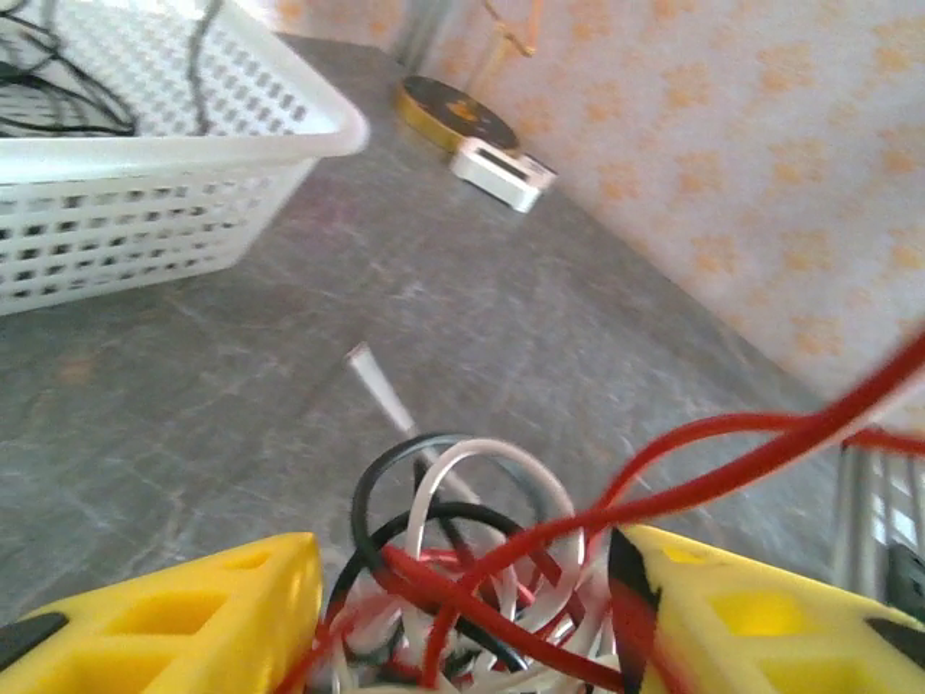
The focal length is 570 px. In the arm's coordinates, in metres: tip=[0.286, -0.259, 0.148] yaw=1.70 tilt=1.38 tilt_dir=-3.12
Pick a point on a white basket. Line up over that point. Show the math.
White basket: pixel (104, 216)
Spot straight below the gripper: below the picture
Error right in the picture ≈ -0.116 m
Error up in the picture ≈ 0.142 m
Picture right, in the arm's axes = (cos(yaw), sin(yaw)) = (cos(1.70), sin(1.70)) = (-0.129, 0.992)
Picture up, in the arm's axes = (-sin(yaw), cos(yaw)) = (-0.992, -0.129)
Move = error right × picture right + error up × picture up = -0.116 × (-0.129, 0.992) + 0.142 × (-0.992, -0.129) = (-0.126, -0.133) m
Target = tip + move = (0.286, -0.259) + (-0.126, -0.133) = (0.160, -0.392) m
Length of the move = √((-0.126)² + (-0.133)²) = 0.183 m
Already lined up (within 0.02 m)? 0.183 ≥ 0.02, so no
